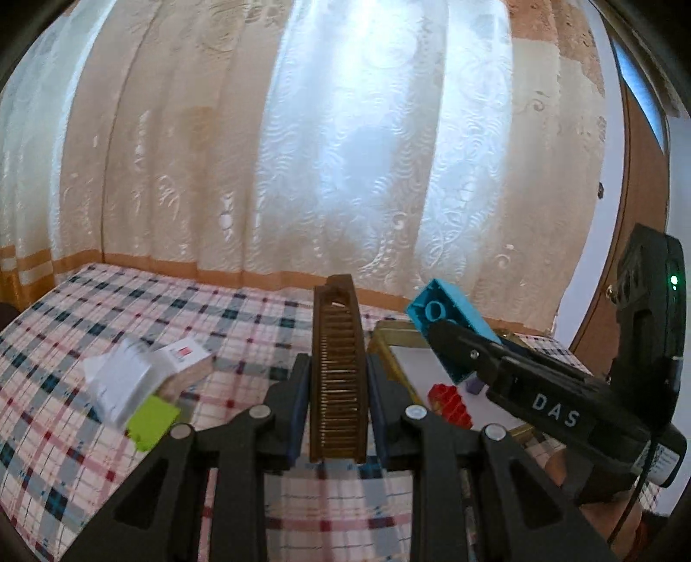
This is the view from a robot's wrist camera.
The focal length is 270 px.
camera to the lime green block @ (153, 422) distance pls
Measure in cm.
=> 14.4 cm.
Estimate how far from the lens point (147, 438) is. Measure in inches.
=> 5.1 in.
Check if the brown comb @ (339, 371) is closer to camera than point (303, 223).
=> Yes.
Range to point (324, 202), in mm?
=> 411 mm.
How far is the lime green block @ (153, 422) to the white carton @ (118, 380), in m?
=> 0.049 m.
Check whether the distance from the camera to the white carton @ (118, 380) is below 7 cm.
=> No.
